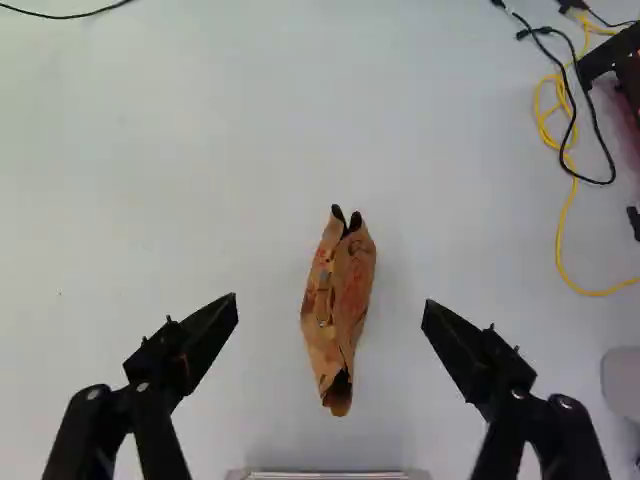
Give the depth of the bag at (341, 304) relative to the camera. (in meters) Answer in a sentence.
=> That's 0.478 metres.
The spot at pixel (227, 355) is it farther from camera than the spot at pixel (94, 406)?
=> yes
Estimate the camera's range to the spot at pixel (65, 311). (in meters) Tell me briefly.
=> Approximately 0.735 metres.
